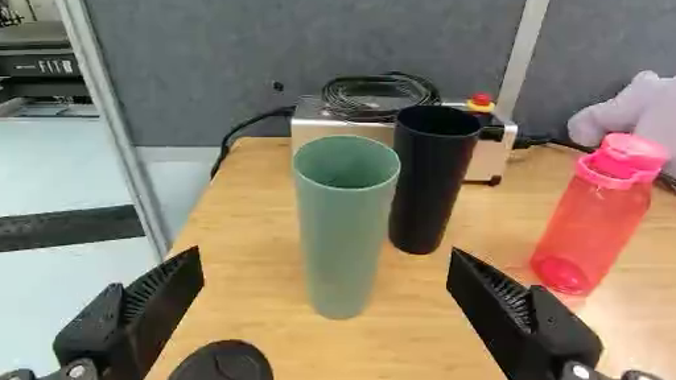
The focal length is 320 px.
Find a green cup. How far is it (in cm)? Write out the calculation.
Location: (345, 173)
Opposite edges: (346, 136), (346, 317)
Span in pixels = 317 - 136 = 181 px
Physical span ~ 17.8 cm
Distance = focal length * physical span / span in pixels = 320 * 17.8 / 181 = 31.5 cm
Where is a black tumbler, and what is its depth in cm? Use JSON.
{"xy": [436, 137], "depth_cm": 29.7}
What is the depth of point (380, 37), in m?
0.61
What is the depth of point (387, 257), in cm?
39.4
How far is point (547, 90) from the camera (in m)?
0.65
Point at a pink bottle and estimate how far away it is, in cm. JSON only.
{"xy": [606, 199], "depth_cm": 27.7}
